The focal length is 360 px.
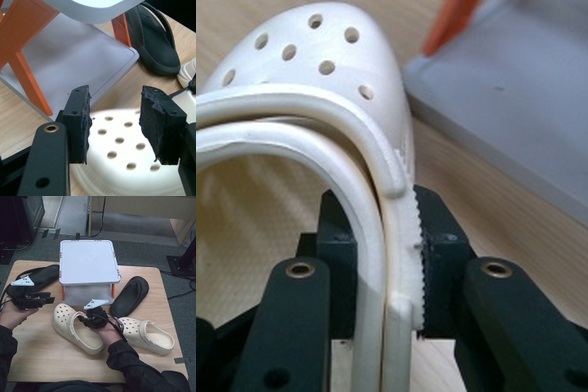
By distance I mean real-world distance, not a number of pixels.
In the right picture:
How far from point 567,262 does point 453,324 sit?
10.9 centimetres

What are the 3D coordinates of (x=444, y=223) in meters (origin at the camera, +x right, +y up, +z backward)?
(0.012, -0.006, -0.086)

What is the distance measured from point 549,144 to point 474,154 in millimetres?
37

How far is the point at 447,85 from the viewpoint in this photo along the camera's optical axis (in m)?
0.211

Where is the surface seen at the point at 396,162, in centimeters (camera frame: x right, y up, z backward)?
(0.1, 0.8, -8.1)

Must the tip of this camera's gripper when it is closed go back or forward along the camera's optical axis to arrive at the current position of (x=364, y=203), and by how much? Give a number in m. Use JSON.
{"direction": "back", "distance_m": 0.035}

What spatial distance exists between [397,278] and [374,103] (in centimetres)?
5.3

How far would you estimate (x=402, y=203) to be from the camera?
8.1 cm

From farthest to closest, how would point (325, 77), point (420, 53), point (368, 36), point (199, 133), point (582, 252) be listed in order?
1. point (420, 53)
2. point (582, 252)
3. point (368, 36)
4. point (325, 77)
5. point (199, 133)

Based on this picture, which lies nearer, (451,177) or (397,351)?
(397,351)

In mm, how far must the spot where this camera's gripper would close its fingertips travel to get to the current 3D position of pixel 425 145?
96

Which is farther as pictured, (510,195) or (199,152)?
(510,195)

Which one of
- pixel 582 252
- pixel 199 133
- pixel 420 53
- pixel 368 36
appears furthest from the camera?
pixel 420 53

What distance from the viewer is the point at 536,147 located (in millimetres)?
190

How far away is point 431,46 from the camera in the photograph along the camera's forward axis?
0.214m

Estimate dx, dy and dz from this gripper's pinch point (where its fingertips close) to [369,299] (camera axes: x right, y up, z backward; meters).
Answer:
(0.000, -0.016, 0.037)

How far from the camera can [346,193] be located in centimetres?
7.7

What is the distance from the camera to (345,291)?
0.252 feet

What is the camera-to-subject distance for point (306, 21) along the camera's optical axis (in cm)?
13.9

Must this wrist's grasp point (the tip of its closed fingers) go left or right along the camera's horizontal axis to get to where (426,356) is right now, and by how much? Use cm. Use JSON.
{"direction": "right", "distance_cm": 1.9}

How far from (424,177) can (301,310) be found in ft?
0.451

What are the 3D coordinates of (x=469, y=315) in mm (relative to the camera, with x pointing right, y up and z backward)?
(15, -24, -72)

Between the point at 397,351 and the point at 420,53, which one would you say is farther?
the point at 420,53

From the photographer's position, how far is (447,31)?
216 millimetres

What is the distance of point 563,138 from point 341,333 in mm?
164

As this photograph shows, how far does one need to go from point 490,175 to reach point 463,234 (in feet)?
0.382

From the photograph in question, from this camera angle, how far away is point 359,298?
0.077 meters
